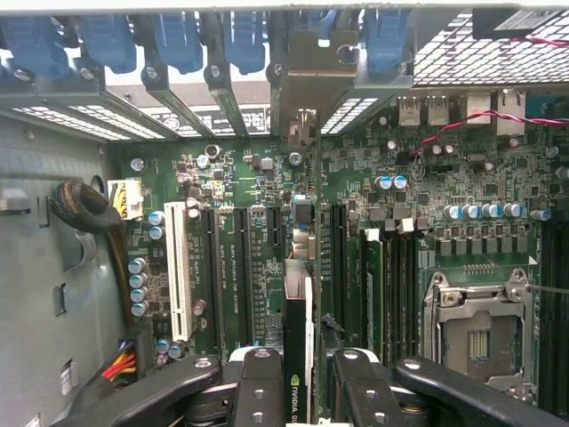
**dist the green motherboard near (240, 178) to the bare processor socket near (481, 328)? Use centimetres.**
19.0 centimeters

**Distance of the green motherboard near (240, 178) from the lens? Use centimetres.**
22.4 centimeters

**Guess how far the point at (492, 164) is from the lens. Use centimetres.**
22.7 centimeters

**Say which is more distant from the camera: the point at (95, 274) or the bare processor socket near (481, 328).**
the bare processor socket near (481, 328)

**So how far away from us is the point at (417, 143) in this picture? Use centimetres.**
22.6 centimeters

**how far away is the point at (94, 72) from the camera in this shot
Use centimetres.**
11.1 centimeters

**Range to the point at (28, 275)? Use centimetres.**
14.6 centimeters

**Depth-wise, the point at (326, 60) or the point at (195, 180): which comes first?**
the point at (326, 60)

